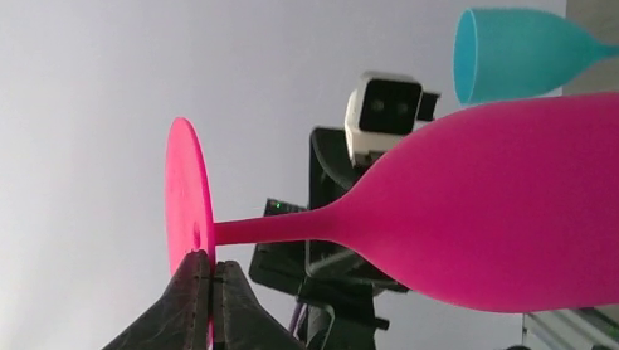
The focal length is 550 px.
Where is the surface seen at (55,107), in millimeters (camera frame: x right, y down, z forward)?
(-397, -107, 808)

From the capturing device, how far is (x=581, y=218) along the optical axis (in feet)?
0.484

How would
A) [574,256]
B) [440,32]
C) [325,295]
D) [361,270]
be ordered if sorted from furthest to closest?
[440,32] → [325,295] → [361,270] → [574,256]

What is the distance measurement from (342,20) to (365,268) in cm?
53.2

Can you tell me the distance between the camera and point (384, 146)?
1.343 feet

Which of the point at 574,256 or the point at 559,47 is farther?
the point at 559,47

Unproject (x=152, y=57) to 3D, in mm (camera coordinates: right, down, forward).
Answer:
(-237, -177, 801)

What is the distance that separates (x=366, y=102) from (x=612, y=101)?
0.828 feet

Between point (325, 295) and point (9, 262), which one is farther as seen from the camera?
point (9, 262)

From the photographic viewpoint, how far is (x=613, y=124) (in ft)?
0.509

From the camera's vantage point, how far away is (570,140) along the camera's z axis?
0.153 m

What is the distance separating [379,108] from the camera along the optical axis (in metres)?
0.410

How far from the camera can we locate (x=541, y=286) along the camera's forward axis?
0.153 meters

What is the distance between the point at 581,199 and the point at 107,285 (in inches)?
31.85

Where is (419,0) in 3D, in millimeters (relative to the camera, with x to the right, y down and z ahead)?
(147, -240, 793)

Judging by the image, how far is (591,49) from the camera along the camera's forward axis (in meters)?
0.500

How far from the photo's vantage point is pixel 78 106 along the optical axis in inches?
31.80

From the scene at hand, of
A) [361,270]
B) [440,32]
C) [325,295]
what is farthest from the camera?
[440,32]

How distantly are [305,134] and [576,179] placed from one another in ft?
2.192

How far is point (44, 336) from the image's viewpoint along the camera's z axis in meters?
0.843

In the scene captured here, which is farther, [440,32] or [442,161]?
[440,32]

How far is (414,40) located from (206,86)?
0.301 meters

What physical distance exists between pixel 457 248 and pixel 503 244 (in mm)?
11
